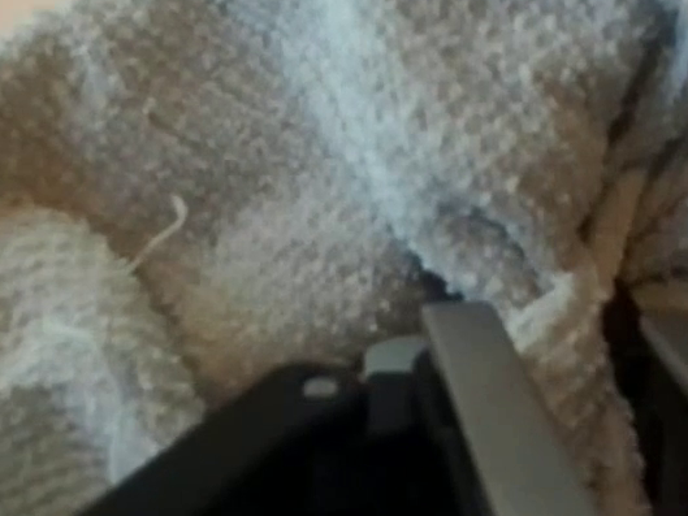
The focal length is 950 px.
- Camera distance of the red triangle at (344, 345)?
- No red triangle in view, so I can't say.
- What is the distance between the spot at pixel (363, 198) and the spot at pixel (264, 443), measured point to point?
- 4.4 centimeters
